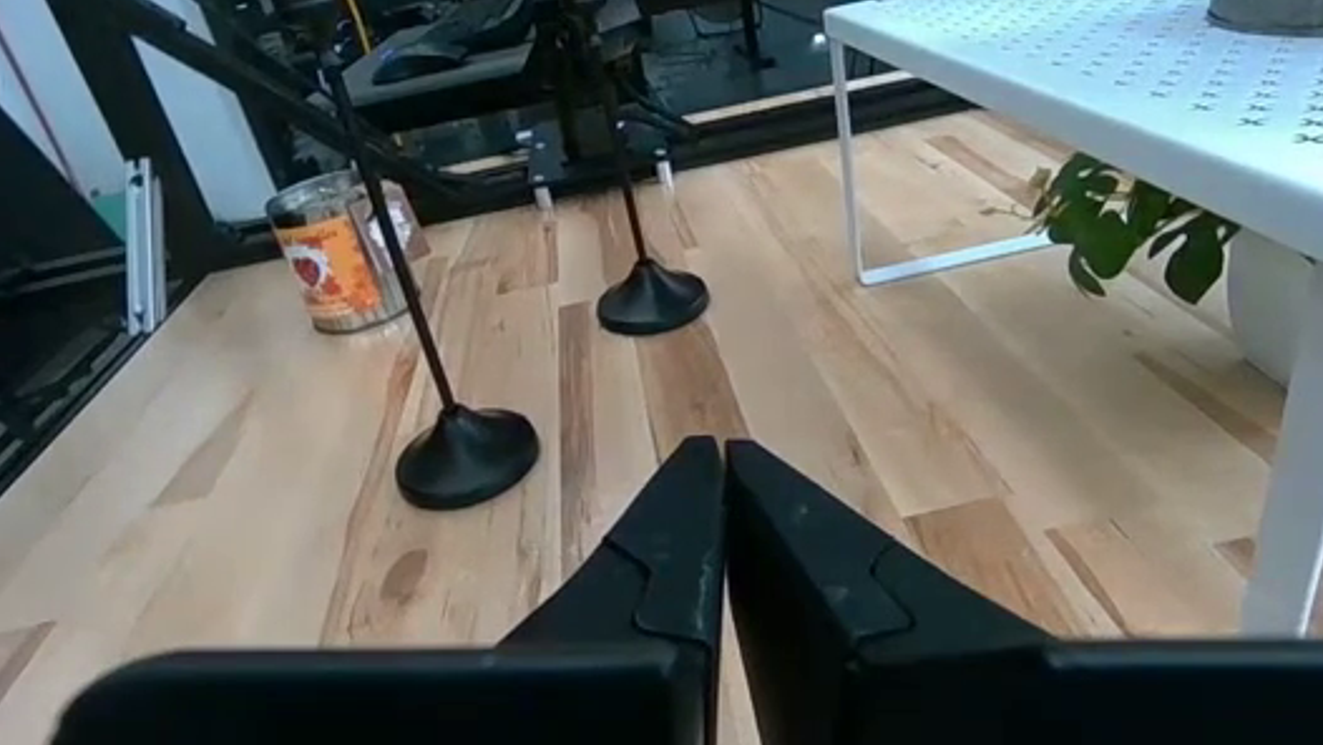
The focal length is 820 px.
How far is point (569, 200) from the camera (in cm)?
70.7
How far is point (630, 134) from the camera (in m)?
0.72
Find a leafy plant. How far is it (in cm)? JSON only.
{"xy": [1105, 215], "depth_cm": 34.9}
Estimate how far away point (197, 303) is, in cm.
66.0
